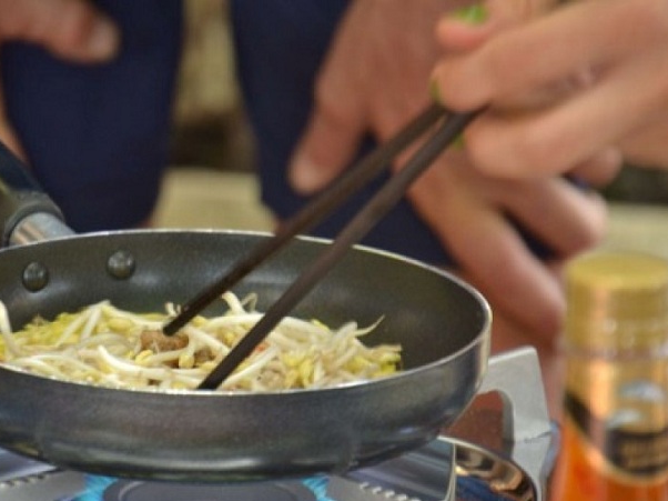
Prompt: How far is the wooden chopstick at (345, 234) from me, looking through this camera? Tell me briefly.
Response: 75.0cm or so.

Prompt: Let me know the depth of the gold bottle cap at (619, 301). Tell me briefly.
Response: Looks like 58.8cm.

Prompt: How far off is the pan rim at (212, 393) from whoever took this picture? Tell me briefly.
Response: 75.1cm from the camera.

